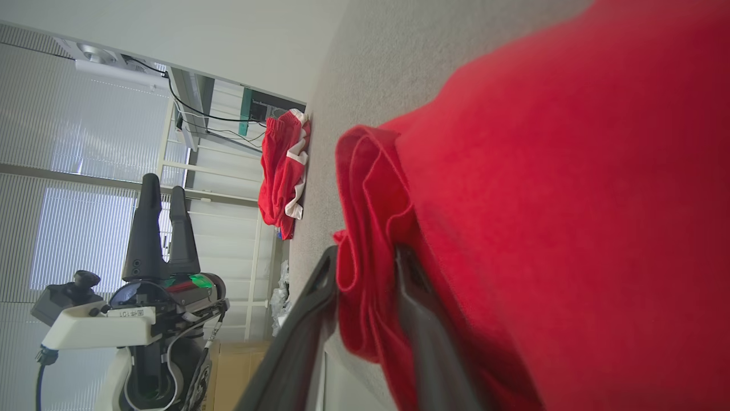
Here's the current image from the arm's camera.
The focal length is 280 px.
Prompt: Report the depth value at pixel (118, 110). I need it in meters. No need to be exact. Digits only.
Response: 2.0

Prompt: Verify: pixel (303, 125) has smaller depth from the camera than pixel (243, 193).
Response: yes

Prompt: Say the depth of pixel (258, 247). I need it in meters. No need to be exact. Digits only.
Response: 2.5

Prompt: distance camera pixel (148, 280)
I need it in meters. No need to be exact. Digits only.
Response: 0.2

